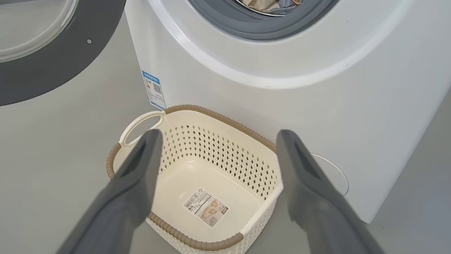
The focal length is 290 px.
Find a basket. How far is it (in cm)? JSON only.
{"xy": [219, 186], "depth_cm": 56.7}
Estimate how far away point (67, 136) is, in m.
0.711
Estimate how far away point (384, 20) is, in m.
0.307
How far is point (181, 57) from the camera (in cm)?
55.9
